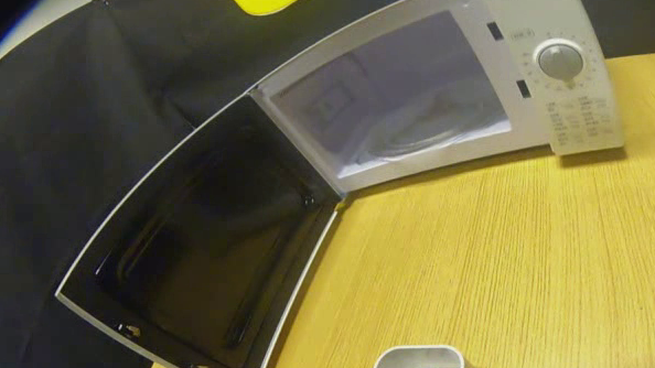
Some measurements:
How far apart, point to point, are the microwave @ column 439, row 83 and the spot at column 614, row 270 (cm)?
roughly 28.2 centimetres
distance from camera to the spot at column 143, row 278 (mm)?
Its depth is about 297 millimetres.
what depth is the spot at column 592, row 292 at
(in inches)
I'd say 7.7 inches.
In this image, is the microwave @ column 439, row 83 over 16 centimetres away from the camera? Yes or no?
Yes.
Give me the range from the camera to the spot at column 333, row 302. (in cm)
Depth: 38.2 centimetres.
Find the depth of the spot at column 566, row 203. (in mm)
Roughly 286 millimetres from the viewpoint.
